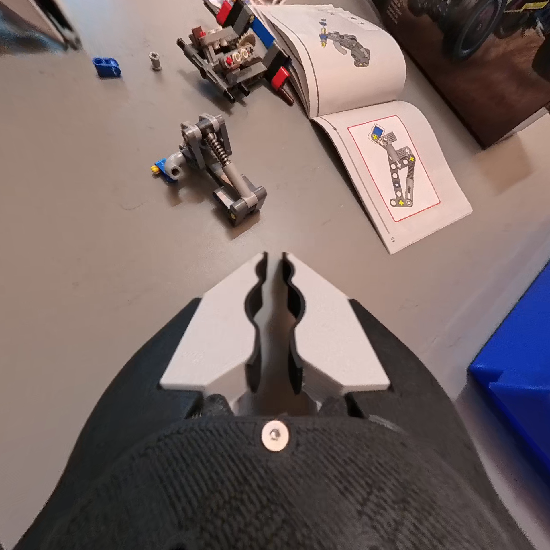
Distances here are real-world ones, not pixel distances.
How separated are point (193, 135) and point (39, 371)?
0.143 m

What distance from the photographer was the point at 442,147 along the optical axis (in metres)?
0.225

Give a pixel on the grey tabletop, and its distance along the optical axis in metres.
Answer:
(74, 238), 0.134 metres

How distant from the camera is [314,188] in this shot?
181 millimetres

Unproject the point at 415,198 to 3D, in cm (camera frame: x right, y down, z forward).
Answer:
(11.9, -6.5, 19.6)

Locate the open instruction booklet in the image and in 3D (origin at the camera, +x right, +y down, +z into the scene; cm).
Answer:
[387,166], at (9.4, -9.1, 19.4)

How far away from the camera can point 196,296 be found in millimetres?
140

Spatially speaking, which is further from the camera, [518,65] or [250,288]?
[518,65]

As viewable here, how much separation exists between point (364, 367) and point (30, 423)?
0.153 metres

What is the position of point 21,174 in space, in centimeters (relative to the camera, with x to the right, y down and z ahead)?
(-15.1, -6.0, 13.7)

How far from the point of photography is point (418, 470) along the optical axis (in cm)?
4.5

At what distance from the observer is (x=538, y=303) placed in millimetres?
172

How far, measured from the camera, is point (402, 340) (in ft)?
0.527

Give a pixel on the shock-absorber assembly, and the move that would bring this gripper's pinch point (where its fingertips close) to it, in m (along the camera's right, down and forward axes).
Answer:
[214,166], offset (-0.038, -0.054, -0.006)

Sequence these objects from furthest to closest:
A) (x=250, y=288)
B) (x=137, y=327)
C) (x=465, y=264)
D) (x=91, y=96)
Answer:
(x=465, y=264) → (x=91, y=96) → (x=137, y=327) → (x=250, y=288)

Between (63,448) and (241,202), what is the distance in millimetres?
151

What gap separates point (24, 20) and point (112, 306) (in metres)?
0.195

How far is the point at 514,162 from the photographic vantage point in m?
0.243

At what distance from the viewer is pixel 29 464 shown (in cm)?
10.5
